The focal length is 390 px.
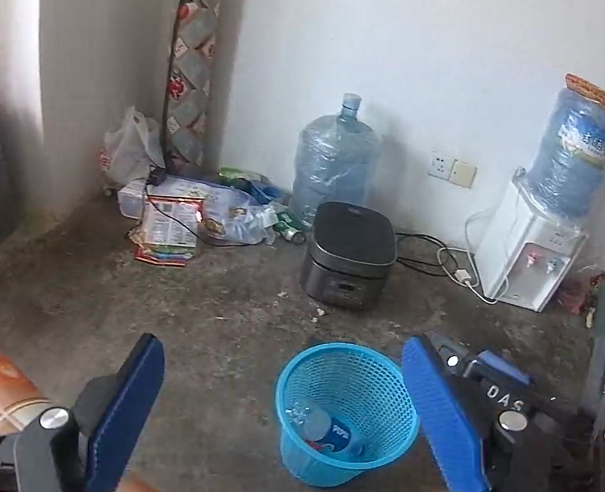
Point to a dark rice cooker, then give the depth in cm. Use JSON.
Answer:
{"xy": [349, 264], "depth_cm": 98.2}

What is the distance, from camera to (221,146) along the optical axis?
5.025 feet

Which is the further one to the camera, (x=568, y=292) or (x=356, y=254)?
(x=568, y=292)

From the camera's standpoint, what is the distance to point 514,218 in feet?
3.906

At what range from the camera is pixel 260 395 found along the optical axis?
0.834m

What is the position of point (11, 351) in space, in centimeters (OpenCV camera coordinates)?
(-70.1, 26.0, 73.5)

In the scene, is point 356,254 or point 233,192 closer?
point 356,254

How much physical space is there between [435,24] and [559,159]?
1.915ft

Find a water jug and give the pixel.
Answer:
(336, 162)

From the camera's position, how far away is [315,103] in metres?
1.344

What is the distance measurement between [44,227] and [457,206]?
1.492m

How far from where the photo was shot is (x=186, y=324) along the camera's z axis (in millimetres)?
949

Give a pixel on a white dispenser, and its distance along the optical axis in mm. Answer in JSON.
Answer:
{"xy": [533, 261], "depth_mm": 1167}

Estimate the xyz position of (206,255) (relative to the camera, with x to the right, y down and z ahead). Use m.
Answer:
(-0.294, 0.029, 1.182)

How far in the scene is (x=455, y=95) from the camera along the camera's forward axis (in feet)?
3.924

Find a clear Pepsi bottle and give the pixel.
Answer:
[330, 433]

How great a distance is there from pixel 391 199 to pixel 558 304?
0.833 meters

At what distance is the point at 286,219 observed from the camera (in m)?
1.313

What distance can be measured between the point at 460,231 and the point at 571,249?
1.549 feet

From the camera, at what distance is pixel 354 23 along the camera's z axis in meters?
1.151

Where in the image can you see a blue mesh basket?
(342, 471)

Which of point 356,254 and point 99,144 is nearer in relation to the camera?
point 356,254
